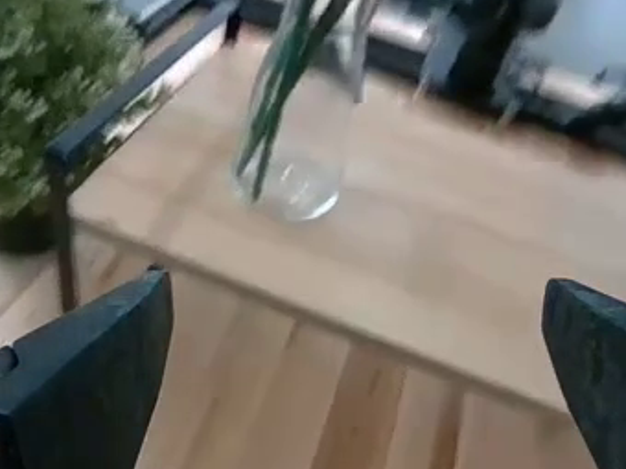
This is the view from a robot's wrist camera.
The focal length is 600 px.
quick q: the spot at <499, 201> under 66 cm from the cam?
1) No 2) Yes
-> 2)
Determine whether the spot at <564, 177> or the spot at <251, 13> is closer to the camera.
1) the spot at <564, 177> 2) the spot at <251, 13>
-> 1)
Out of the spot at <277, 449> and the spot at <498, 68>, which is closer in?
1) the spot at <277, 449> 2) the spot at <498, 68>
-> 1)
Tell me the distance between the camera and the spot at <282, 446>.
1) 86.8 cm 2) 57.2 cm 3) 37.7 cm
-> 3)
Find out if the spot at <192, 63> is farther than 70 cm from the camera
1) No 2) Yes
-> 1)
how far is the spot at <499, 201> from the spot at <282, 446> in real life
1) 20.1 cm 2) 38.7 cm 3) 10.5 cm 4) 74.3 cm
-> 1)
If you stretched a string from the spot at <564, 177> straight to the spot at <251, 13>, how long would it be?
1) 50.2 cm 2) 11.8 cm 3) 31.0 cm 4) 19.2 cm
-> 1)
